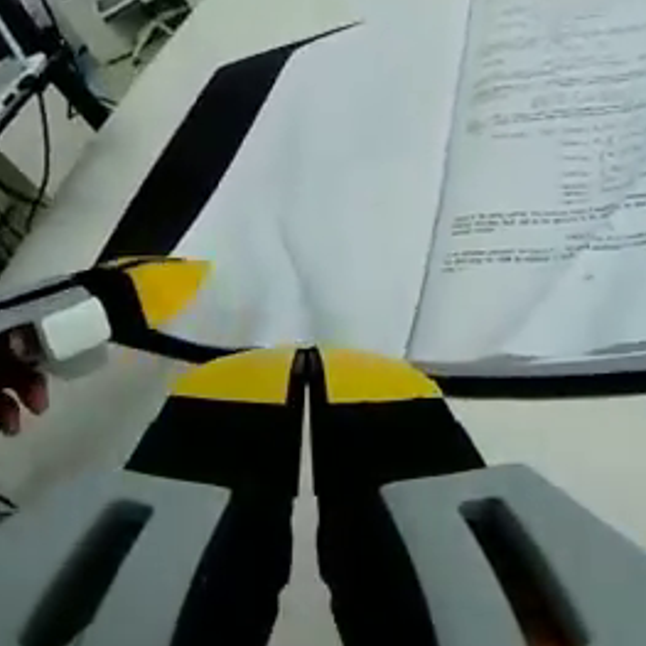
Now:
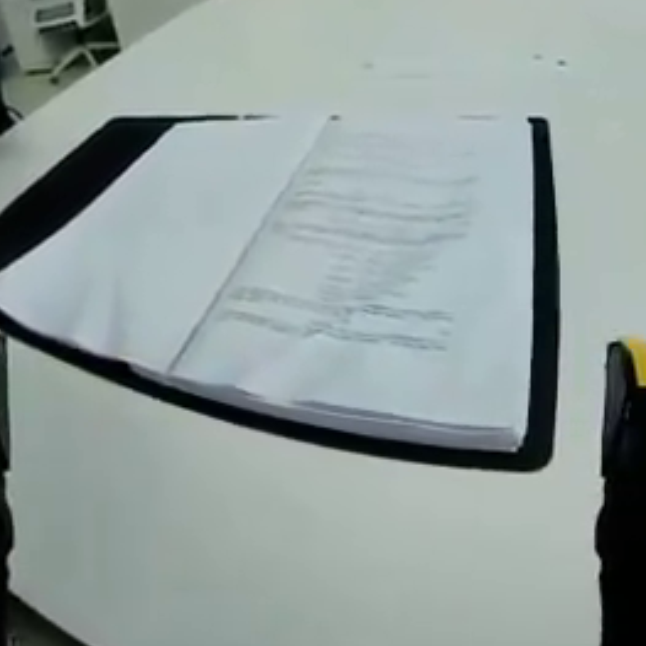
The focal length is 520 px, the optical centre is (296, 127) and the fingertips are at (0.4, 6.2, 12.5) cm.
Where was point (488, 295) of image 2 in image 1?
out of view
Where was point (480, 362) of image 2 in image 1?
out of view
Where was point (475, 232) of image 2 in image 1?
out of view
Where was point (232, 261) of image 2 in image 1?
[435, 188]
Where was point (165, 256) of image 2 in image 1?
[345, 204]
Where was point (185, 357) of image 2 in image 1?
[421, 330]
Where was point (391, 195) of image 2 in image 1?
[589, 56]
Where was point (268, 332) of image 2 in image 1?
[520, 267]
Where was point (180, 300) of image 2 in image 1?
[391, 258]
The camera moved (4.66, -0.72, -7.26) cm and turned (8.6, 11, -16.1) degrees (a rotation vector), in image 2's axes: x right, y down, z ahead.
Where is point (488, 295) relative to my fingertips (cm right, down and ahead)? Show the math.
Same point in image 1: out of view, so can't triangulate
Depth by eye ≈ 25.7 cm
Right of the camera ≈ 10.4 cm
Down from the camera ≈ 9.1 cm
Offset = (right, down, depth) - fingertips = (10.4, 9.1, 25.7) - (0.4, 6.2, 12.5) = (10.0, 2.9, 13.2) cm
Between the fingers? no
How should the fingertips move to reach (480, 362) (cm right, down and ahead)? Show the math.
Same point in image 1: out of view, so can't triangulate
Depth by eye ≈ 21.9 cm
Right of the camera ≈ 8.8 cm
Down from the camera ≈ 11.2 cm
Offset = (right, down, depth) - fingertips = (8.8, 11.2, 21.9) - (0.4, 6.2, 12.5) = (8.4, 5.0, 9.4) cm
Between the fingers? no
